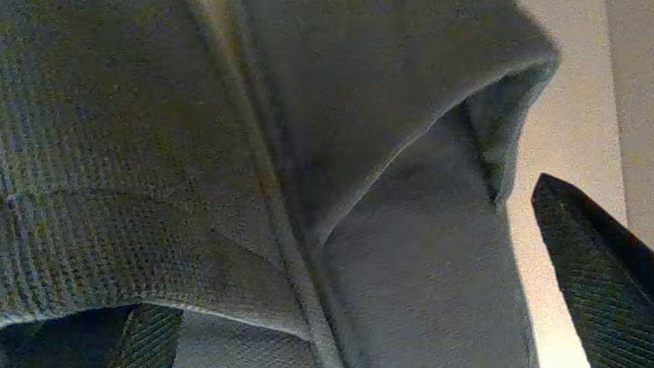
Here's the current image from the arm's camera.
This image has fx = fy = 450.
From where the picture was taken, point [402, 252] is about 0.17 m away.
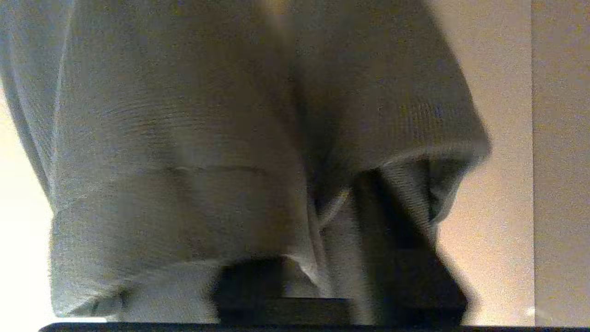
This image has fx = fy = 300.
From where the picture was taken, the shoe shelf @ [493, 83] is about 0.21 m away.
